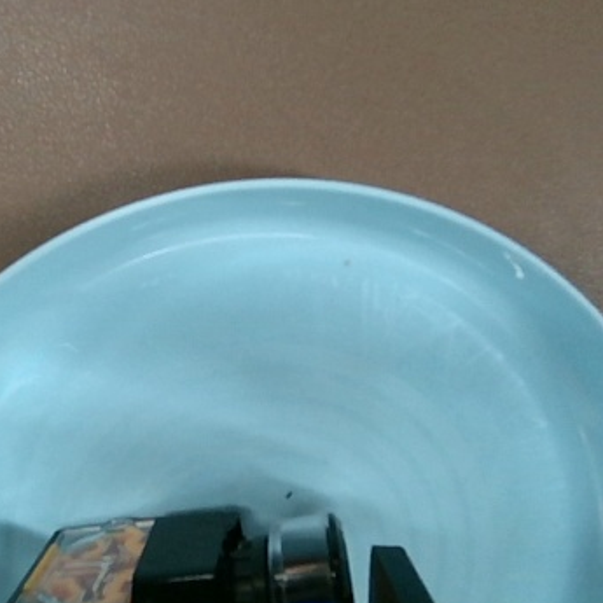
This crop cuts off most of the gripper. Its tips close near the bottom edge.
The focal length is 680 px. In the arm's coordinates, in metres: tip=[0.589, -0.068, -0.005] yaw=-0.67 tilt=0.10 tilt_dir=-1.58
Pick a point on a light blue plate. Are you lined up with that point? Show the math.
Light blue plate: pixel (273, 346)
Spot straight below the gripper: (176, 585)
Gap right in the picture ≈ 0.023 m
Gap up in the picture ≈ 0.059 m
Picture right, in the arm's axes = (cos(yaw), sin(yaw)) = (cos(-0.67), sin(-0.67)) = (0.784, -0.621)
Picture up, in the arm's axes = (-sin(yaw), cos(yaw)) = (0.621, 0.784)
Move = gap right * picture right + gap up * picture up = 0.023 * (0.784, -0.621) + 0.059 * (0.621, 0.784) = (0.055, 0.032) m
Goal = tip + move = (0.589, -0.068) + (0.055, 0.032) = (0.644, -0.036) m
Distance to move = sqrt(0.055^2 + 0.032^2) = 0.064 m
Lined up (within 0.02 m)? 0.064 >= 0.02, so no
